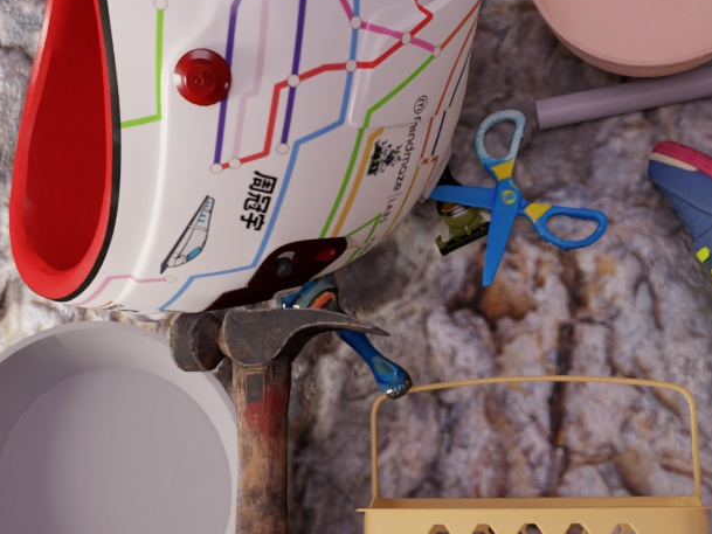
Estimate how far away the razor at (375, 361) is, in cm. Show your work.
Edges: (298, 289), (412, 386)
Actual size across the line of sight ~ 9.2 cm
Apparent size = sqrt((412 - 298)**2 + (386 - 289)**2) = 150 px
Focal length ~ 1070 px
Depth = focal length * actual size / apparent size = 1070 * 9.2 / 150 = 65.6 cm
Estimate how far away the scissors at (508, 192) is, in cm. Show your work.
Edges: (486, 117), (590, 244)
Actual size across the line of sight ~ 10.4 cm
Apparent size = sqrt((590 - 486)**2 + (244 - 117)**2) = 164 px
Depth = focal length * actual size / apparent size = 1070 * 10.4 / 164 = 67.9 cm
